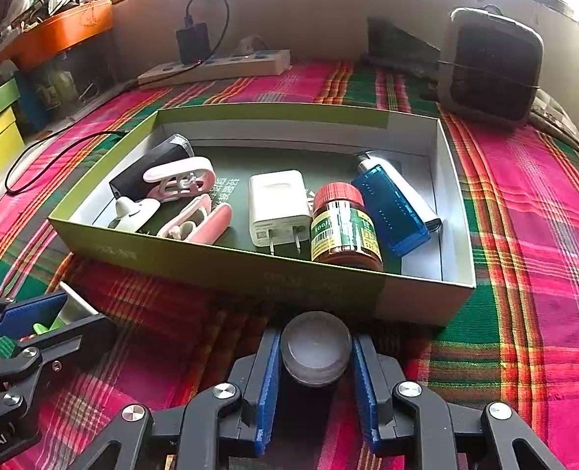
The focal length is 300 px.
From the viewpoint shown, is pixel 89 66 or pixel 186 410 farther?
pixel 89 66

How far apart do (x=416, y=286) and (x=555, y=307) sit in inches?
4.19

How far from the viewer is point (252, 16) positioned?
1.389 feet

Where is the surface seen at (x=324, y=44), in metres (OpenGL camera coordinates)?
(0.052, 0.323, -0.437)

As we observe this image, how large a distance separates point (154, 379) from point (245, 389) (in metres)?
0.067

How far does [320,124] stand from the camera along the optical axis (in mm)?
221

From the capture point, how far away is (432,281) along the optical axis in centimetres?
10.2

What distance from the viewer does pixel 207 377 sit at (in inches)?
4.64

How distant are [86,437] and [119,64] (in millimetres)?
705

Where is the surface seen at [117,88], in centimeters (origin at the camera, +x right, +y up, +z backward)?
(-36.4, 31.1, -50.6)

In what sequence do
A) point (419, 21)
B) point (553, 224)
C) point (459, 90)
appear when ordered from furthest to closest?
point (419, 21), point (459, 90), point (553, 224)

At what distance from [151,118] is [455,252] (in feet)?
0.847

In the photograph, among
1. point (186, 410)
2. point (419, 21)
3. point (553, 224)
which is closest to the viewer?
point (186, 410)

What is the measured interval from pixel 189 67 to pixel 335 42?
0.788 feet

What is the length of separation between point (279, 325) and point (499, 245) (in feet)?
0.469

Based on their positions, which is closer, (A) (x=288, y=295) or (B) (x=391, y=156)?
(A) (x=288, y=295)

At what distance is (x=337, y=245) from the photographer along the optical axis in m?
0.120

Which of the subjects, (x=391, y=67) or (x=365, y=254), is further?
(x=391, y=67)

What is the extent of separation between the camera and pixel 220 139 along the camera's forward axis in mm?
250

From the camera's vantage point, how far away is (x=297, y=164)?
0.710 feet

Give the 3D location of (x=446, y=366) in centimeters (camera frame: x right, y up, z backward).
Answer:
(6.9, -5.7, -11.1)

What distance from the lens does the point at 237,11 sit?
42.1 cm

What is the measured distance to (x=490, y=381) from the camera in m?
0.102
